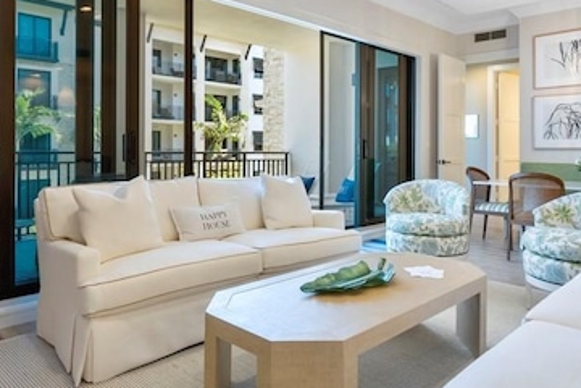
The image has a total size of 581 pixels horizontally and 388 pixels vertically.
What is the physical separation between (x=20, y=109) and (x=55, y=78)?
0.31 m

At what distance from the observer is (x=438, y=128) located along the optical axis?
620 cm

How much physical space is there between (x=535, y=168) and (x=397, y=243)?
287cm

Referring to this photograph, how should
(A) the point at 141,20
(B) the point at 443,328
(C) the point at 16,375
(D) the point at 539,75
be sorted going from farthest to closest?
(D) the point at 539,75
(A) the point at 141,20
(B) the point at 443,328
(C) the point at 16,375

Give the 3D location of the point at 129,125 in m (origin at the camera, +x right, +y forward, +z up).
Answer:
(-1.20, 3.64, 0.53)

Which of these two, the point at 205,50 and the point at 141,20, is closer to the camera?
the point at 141,20

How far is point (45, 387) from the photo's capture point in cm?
233

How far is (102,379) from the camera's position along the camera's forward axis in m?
2.37

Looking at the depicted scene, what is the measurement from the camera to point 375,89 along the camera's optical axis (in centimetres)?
592

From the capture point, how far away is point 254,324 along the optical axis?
1.84 m

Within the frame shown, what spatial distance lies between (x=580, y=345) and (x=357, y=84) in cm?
457

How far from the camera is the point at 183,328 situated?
268 centimetres

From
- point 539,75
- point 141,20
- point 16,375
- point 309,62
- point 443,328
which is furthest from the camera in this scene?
point 309,62

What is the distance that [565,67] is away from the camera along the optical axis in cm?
547

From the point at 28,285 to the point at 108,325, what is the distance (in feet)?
3.99

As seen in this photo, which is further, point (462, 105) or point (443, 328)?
point (462, 105)

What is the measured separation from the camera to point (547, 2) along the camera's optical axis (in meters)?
5.45

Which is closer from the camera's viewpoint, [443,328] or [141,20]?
[443,328]

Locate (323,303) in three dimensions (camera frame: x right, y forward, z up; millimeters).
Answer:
(147, 2085, -455)

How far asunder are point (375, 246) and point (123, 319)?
3463 millimetres

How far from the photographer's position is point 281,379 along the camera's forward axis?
1.70 meters

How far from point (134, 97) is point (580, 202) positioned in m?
3.41

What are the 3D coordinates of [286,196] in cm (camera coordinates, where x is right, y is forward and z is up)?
(-2, 384, -1)
